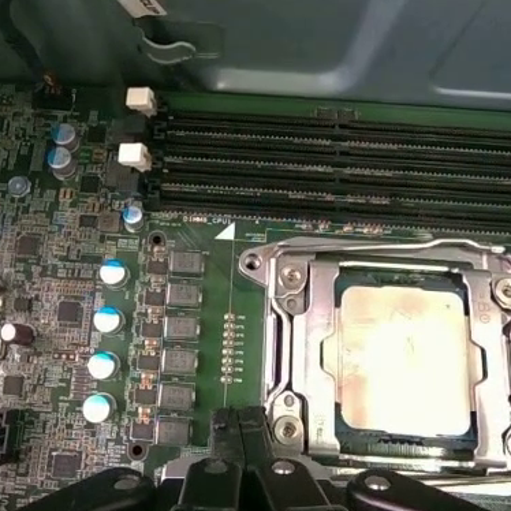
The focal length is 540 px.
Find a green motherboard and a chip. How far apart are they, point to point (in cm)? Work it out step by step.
Green motherboard: at (47, 238), depth ~ 18.2 cm
Chip: at (174, 395), depth ~ 16.2 cm
Gap in the image plane ~ 6.4 cm
Depth gap = 18.2 - 16.2 = 2.0 cm
Total distance = sqrt(gap in the image plane**2 + depth gap**2) = sqrt(6.4**2 + 2.0**2) = 6.7 cm
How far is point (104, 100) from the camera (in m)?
0.198
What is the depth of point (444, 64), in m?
0.176
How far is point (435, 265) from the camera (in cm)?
17.4
